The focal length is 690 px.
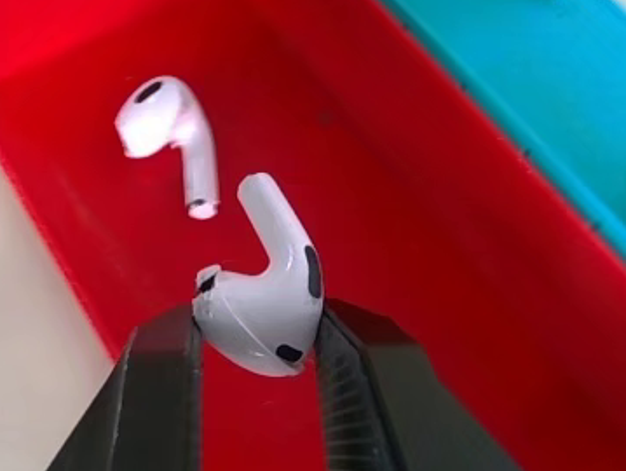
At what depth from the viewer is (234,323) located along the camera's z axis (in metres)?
0.093

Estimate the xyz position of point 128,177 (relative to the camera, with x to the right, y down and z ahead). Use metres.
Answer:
(-0.066, -0.021, 0.241)

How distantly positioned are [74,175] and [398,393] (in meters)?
0.196

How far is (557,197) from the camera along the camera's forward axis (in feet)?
0.636

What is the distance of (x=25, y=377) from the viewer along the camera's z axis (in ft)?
0.693

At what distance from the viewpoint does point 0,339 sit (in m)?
0.216

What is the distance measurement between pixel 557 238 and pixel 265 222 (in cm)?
12.0

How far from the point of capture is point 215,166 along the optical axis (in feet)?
0.788

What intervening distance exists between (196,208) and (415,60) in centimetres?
8.4

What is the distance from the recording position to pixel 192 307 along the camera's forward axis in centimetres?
9.5

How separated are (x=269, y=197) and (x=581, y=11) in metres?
0.257

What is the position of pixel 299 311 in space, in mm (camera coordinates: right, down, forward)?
(-2, 10, 93)

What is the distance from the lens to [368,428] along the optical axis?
0.234 ft

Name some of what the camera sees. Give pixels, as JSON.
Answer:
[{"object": "low red plastic tray", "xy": [501, 358]}]

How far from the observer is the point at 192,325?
0.087m
